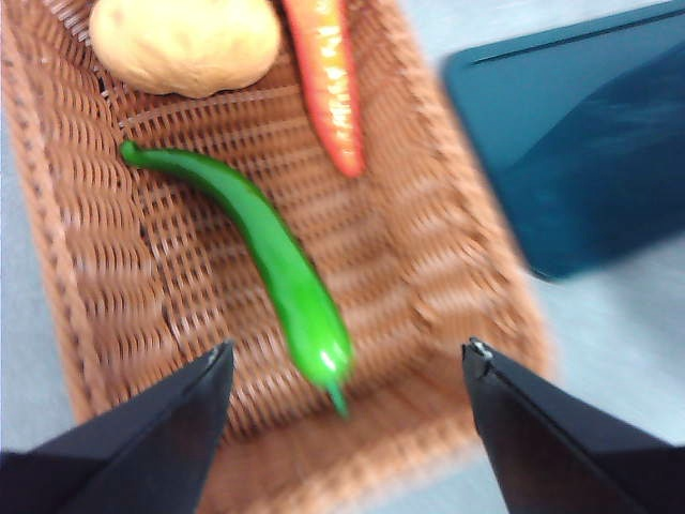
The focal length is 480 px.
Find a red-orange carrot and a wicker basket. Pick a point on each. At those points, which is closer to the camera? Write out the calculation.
Red-orange carrot: at (326, 80), depth ≈ 26.0 cm
Wicker basket: at (95, 289), depth ≈ 20.1 cm
Depths: 20.1 < 26.0
Closer: wicker basket
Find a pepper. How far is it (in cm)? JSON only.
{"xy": [280, 257], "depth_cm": 23.1}
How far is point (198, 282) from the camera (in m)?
0.251
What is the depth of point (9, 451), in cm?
23.1
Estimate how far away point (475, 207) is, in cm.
23.4
